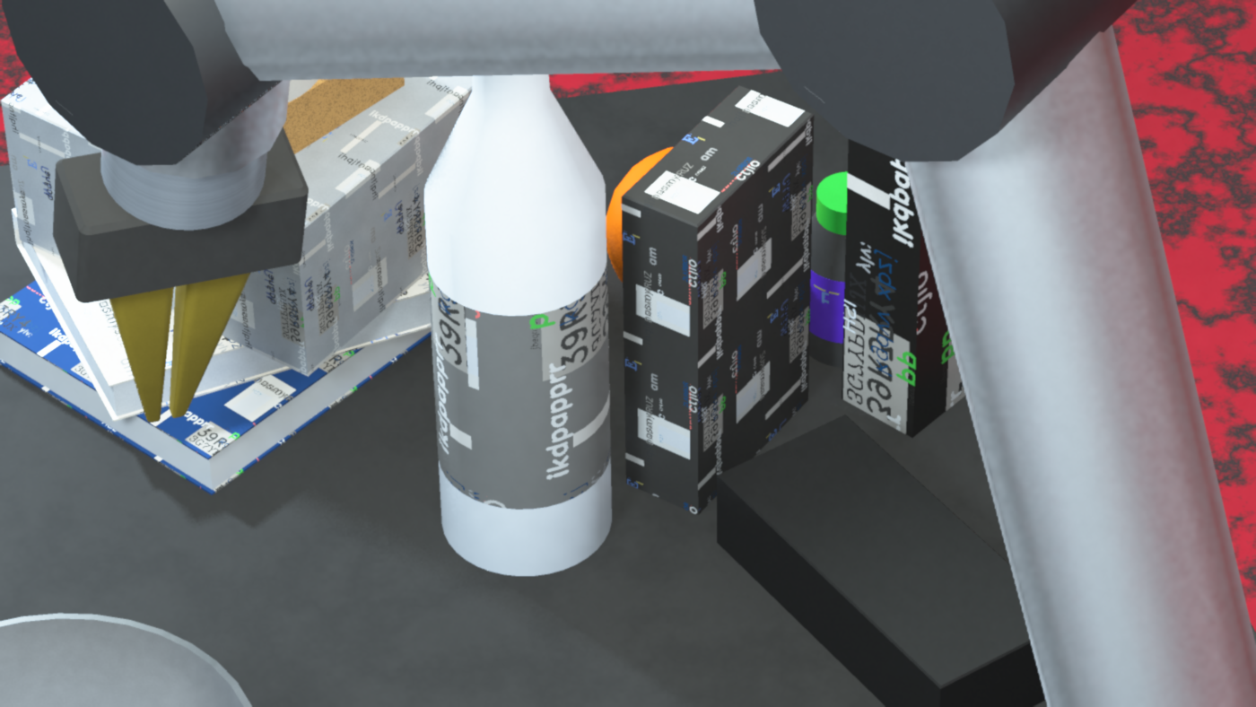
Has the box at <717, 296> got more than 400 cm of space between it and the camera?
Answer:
No
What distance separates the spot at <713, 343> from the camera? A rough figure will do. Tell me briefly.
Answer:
The spot at <713, 343> sits about 189 cm away.
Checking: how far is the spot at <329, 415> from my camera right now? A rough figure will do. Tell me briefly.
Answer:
The depth is 199 cm.
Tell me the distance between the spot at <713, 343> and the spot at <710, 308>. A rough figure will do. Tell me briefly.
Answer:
Somewhere around 2 cm.
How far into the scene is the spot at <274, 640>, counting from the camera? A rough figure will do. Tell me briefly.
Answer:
I'd estimate 188 cm.
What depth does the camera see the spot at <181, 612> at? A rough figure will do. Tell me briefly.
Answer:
190 cm.
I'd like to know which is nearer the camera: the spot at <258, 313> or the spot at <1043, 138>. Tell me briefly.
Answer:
The closer one is the spot at <1043, 138>.
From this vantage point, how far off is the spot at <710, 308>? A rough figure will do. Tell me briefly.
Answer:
The camera is 187 cm from the spot at <710, 308>.
